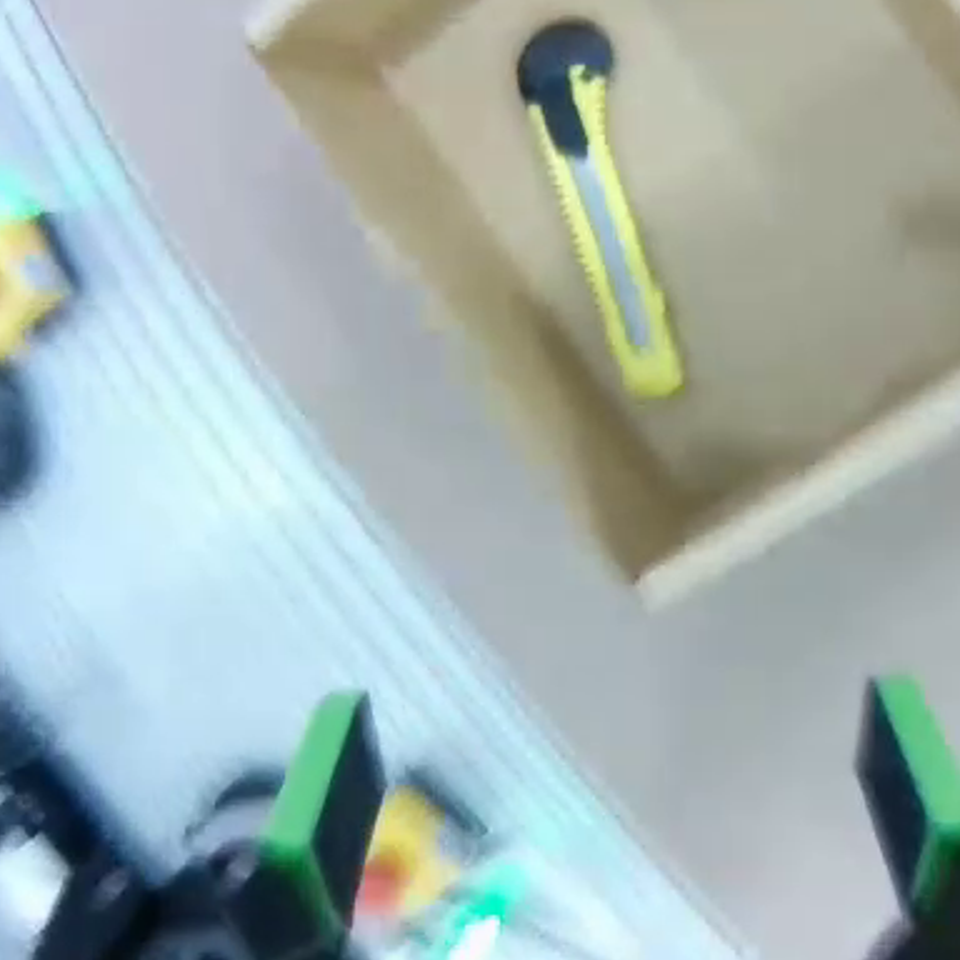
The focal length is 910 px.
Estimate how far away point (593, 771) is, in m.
0.421
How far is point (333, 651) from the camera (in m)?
0.612
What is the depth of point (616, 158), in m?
0.335
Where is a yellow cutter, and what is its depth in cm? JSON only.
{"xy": [606, 246], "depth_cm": 34.4}
